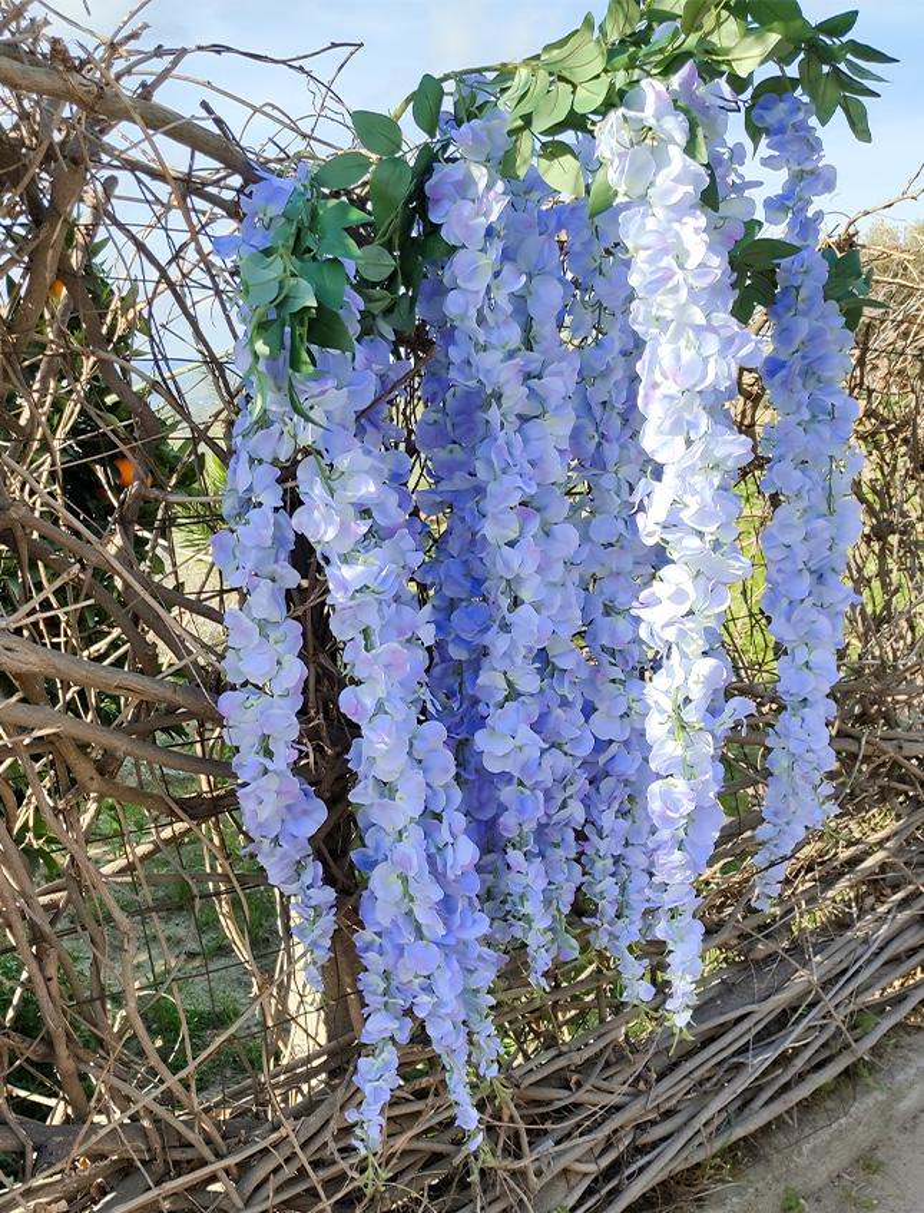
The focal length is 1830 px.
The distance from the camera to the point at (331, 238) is 1.81 meters.
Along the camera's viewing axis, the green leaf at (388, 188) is 1.89 meters out.
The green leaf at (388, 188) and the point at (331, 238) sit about 0.12 meters from each other.
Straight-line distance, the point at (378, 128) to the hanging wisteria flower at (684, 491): 0.49 meters.
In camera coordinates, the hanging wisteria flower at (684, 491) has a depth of 1.89 meters.
